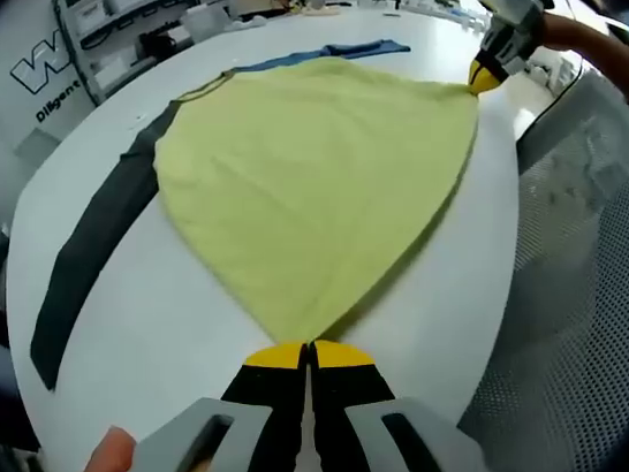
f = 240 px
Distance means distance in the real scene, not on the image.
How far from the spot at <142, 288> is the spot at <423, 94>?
380 millimeters

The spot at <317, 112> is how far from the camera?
251 millimeters

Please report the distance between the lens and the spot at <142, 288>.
158 millimeters

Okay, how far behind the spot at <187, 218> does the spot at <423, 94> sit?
81 millimeters

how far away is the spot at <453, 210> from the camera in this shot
172 millimeters

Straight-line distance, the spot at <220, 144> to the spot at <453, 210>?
230 millimeters

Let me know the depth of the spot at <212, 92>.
323 millimeters

